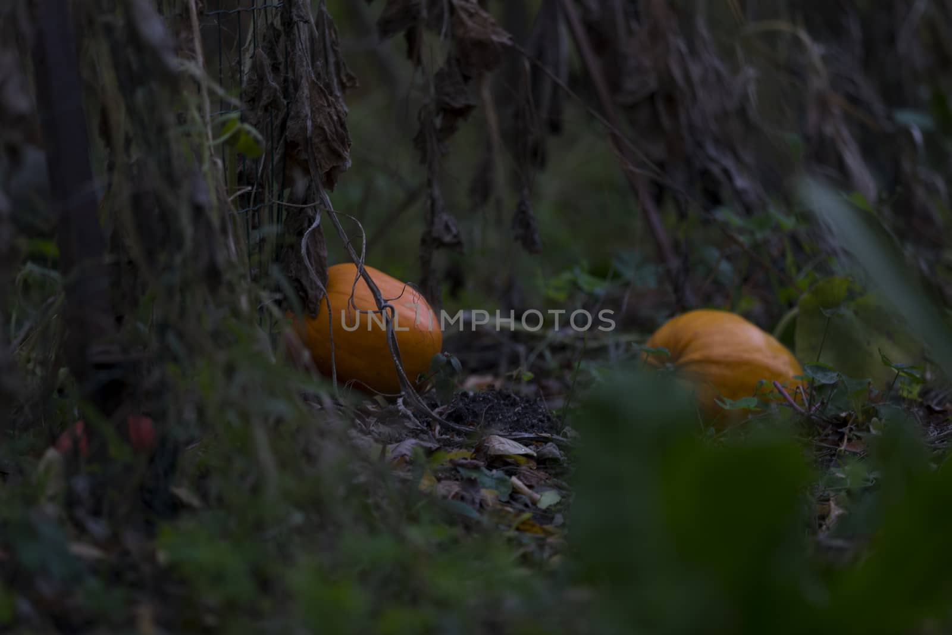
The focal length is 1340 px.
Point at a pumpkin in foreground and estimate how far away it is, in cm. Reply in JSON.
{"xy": [723, 357], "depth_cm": 201.3}
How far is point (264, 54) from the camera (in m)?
1.70
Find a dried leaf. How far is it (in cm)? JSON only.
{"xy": [526, 225], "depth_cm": 207.6}
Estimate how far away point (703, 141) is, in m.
2.49
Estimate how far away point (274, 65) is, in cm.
175.2
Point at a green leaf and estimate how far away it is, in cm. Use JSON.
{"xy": [851, 330], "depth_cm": 204.2}
